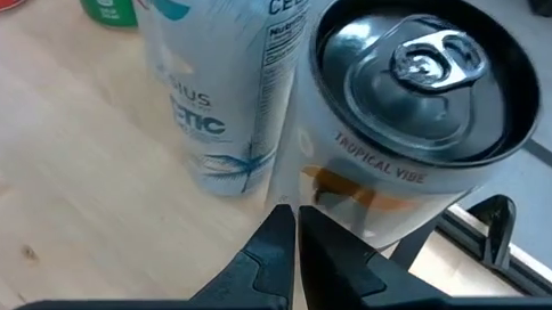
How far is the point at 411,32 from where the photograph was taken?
4.32 inches

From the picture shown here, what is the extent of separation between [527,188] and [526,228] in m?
0.17

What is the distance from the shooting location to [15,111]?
0.24m

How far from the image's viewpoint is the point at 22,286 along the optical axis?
319 mm

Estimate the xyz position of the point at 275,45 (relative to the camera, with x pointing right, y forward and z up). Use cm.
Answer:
(0.0, 11.9, 3.5)

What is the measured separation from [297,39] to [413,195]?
64mm

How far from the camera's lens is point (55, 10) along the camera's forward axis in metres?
0.28

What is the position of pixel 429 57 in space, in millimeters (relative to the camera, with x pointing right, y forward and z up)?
(43, 106, 28)

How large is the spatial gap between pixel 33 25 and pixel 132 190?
0.521 ft

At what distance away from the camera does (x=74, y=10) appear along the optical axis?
0.928 ft

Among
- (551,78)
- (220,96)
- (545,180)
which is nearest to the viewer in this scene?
(220,96)

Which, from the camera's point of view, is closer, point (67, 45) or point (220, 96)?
point (220, 96)

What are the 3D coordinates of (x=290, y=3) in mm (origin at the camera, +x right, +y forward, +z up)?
(4, 108, 44)

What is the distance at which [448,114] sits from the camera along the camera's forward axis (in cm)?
10.2

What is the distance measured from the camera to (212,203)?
225mm

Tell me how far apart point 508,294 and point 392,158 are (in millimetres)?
379

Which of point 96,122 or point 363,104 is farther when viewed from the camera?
point 96,122

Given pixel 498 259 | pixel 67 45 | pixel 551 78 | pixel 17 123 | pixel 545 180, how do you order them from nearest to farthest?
pixel 17 123
pixel 67 45
pixel 498 259
pixel 545 180
pixel 551 78

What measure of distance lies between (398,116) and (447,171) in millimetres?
19

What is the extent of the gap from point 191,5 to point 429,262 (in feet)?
1.17

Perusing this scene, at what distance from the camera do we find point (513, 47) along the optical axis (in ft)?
0.36

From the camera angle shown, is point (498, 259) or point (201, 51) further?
point (498, 259)

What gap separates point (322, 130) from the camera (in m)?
0.10
